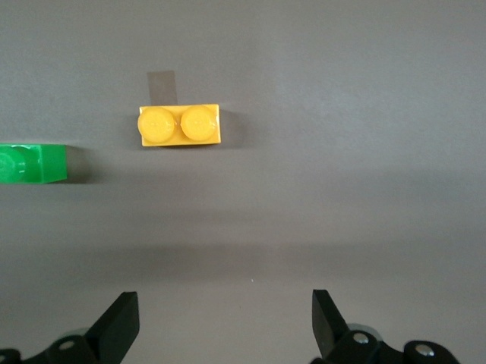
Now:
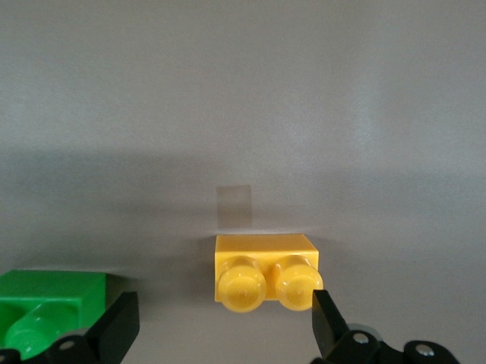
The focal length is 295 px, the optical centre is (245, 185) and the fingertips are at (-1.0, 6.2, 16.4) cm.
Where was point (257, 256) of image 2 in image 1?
[170, 108]
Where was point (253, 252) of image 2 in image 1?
[169, 106]
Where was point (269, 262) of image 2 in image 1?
[180, 112]
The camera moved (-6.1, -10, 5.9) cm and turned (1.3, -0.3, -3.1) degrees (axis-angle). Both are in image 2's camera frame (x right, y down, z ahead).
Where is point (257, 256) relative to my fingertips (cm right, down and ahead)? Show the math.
Same point in image 1: (170, 108)
Lens distortion: small
Corrected for the turn = (170, 108) rotated by (-1.3, 0.3, 3.1) degrees = (176, 111)
Disparity in y = 111 − 256 = -145 px
Pixels from centre = 111 − 185 = -74 px
Depth = (focal length × move down − pixels from centre × move ahead) ÷ disparity = (295 × (-10) − (-74) × 5.9) ÷ (-145) = (-2950 − (-436.6)) ÷ (-145) = -2513.4 ÷ (-145) = 17.3 cm
Right of the camera = (x − centre x) × depth ÷ focal length = (257 − 245) × 17.3 ÷ 295 = 0.7 cm
Down from the camera = (y − centre y) × depth ÷ focal length = (256 − 185) × 17.3 ÷ 295 = 4.2 cm
Offset = (right, down, depth) − fingertips = (0.7, 4.2, 17.3) − (-1.0, 6.2, 16.4) = (1.7, -2.0, 0.9) cm
Would closing now pinch that exact spot? no
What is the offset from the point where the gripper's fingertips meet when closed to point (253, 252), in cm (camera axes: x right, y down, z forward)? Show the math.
Same point in image 1: (169, 106)
Lens distortion: small
Corrected for the turn = (169, 106) rotated by (-1.3, 0.3, 3.1) degrees = (175, 109)
Disparity in y = 109 − 252 = -143 px
Pixels from centre = 109 − 185 = -76 px
Depth = (focal length × move down − pixels from centre × move ahead) ÷ disparity = (295 × (-10) − (-76) × 5.9) ÷ (-143) = (-2950 − (-448.4)) ÷ (-143) = -2501.6 ÷ (-143) = 17.5 cm
Right of the camera = (x − centre x) × depth ÷ focal length = (253 − 245) × 17.5 ÷ 295 = 0.5 cm
Down from the camera = (y − centre y) × depth ÷ focal length = (252 − 185) × 17.5 ÷ 295 = 4.0 cm
Offset = (right, down, depth) − fingertips = (0.5, 4.0, 17.5) − (-1.0, 6.2, 16.4) = (1.5, -2.2, 1.1) cm
Would closing now pinch that exact spot? no
